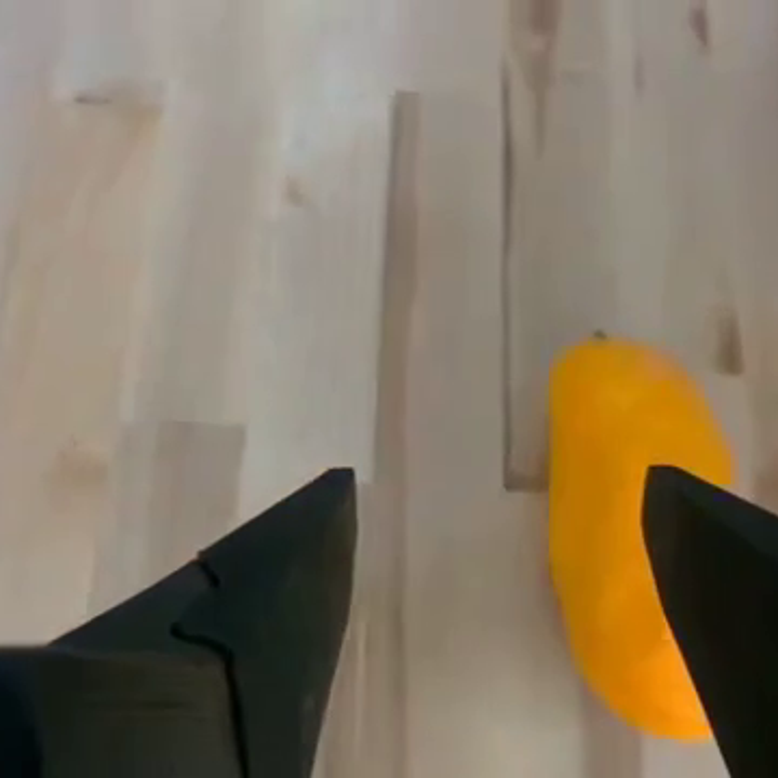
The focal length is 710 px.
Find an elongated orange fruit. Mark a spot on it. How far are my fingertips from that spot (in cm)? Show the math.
Where the fingertips would meet: at (518, 505), depth: about 10.9 cm
Elongated orange fruit: at (634, 422), depth: about 19.8 cm
Ahead = object depth - fingertip depth = 19.8 - 10.9 = 8.9 cm
Right of the fingertips: about 4.1 cm
Down from the fingertips: about -0.8 cm
Straight-line distance = sqrt(ahead^2 + right^2 + down^2) = sqrt(8.9^2 + 4.1^2 + (-0.8)^2) = 9.8 cm
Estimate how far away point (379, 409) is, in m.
0.24
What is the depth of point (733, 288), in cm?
26.2
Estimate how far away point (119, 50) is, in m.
0.27
